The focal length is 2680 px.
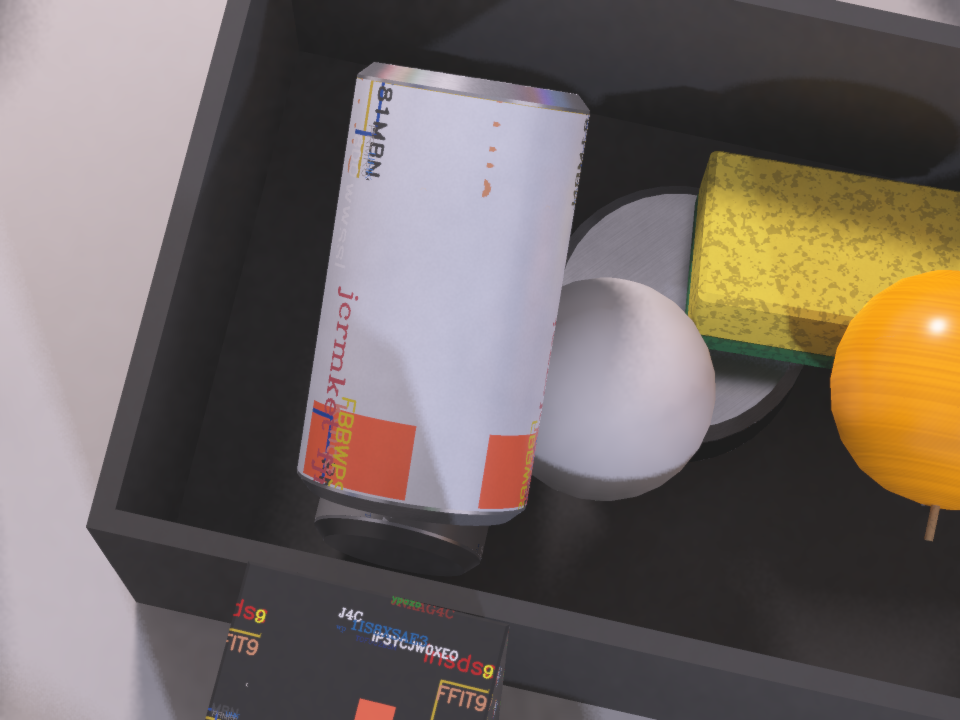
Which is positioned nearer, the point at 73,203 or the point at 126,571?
the point at 126,571

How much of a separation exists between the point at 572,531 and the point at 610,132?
0.448 feet

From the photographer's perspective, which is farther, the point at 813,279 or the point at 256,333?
the point at 256,333

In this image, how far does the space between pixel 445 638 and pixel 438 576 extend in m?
0.205

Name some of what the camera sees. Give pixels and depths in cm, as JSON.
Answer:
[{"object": "can", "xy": [441, 295], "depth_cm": 72.7}]

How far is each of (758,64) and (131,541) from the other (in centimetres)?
24.4

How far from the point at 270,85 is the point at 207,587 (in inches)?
6.58

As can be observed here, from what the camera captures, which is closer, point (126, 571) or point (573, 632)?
point (573, 632)

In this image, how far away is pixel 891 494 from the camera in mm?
865

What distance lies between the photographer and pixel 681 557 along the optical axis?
0.860m

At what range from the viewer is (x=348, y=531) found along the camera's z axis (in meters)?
0.815

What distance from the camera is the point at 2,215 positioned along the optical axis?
0.891 m

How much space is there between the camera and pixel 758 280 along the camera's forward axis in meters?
0.806

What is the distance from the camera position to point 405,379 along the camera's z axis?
28.75 inches

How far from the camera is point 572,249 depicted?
850mm

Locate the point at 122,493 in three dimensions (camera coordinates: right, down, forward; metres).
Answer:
(-0.100, 0.037, 0.749)

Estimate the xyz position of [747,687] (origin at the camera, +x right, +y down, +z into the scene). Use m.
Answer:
(0.075, 0.092, 0.751)

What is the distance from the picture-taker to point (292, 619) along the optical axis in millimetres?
654
